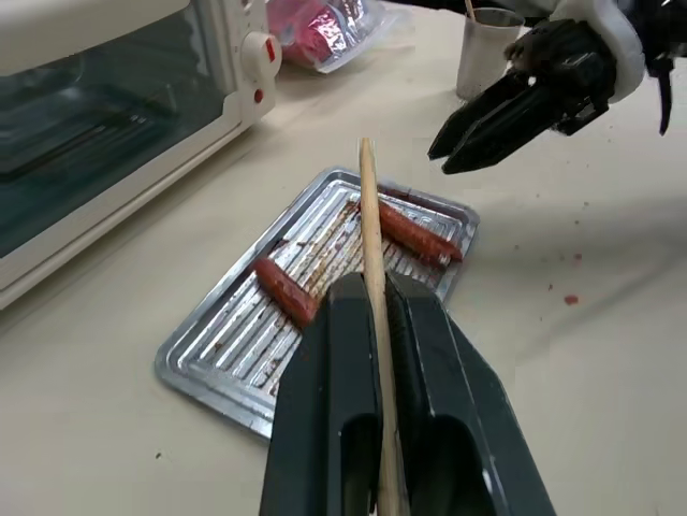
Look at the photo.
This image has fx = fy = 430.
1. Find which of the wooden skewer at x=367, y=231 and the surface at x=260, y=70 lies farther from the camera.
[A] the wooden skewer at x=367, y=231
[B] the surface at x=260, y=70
[B] the surface at x=260, y=70
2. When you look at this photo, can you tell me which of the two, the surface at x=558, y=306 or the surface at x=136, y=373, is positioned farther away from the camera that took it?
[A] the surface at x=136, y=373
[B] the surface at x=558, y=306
[B] the surface at x=558, y=306
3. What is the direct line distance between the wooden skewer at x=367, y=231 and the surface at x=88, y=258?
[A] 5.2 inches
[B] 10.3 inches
[B] 10.3 inches
